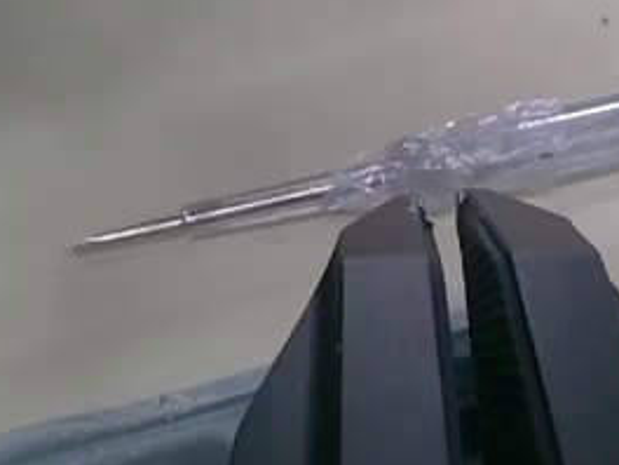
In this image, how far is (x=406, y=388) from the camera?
69mm

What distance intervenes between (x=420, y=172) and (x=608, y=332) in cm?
9.7

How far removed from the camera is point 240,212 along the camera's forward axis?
0.172 m

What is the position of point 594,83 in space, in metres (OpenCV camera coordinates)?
(0.057, -0.030, 0.179)

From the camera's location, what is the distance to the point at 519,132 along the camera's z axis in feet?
0.554

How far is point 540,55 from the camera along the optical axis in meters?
0.185

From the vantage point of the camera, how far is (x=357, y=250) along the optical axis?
83 mm

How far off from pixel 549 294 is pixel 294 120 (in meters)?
0.113

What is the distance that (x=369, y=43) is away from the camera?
193 mm

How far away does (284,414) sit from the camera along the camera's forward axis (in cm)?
7.2

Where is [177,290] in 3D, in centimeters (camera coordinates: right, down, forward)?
(-2.3, 1.0, 16.4)

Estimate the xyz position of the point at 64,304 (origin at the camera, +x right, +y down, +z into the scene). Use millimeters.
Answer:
(-43, 12, 166)

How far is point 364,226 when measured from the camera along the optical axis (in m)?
0.089

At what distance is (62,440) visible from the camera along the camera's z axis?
129mm
